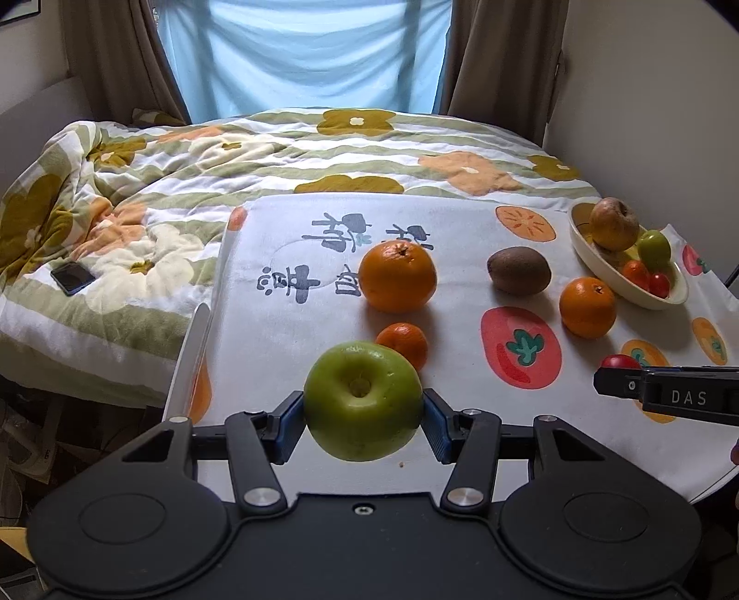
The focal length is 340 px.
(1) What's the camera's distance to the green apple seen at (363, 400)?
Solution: 12.4 centimeters or so.
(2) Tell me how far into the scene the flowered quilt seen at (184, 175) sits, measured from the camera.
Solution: The depth is 82.1 centimeters.
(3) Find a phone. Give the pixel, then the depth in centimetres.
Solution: (73, 278), 54.1 centimeters
